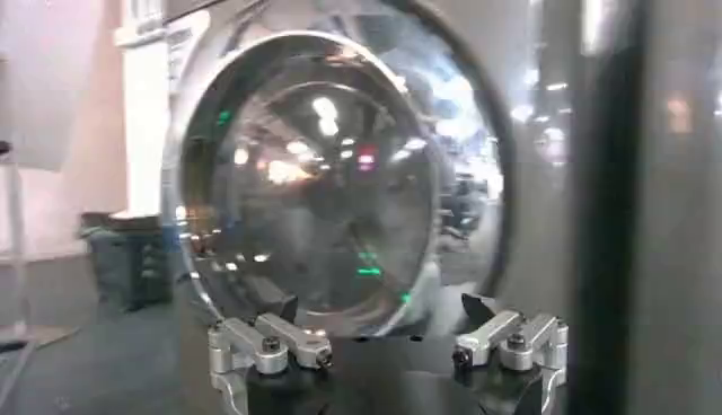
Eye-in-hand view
> What distance separates the spot at pixel column 539, row 160 from the camera, in mm?
372mm
> How far is the spot at pixel column 627, row 395 from where the picture was taken, in mm?
354mm
> Can you tell how far the spot at pixel column 516, row 208 is from the camera, in mm?
381mm
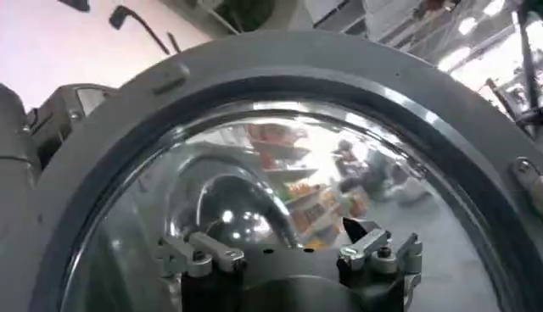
> What distance separates the spot at pixel column 394, row 30 from the camera, in mm?
4046mm
> How far is the spot at pixel column 29, row 178 from where the picture was taken, in mm?
383mm
> Can you tell how far the spot at pixel column 8, row 119 is from the camera, in mm?
398mm
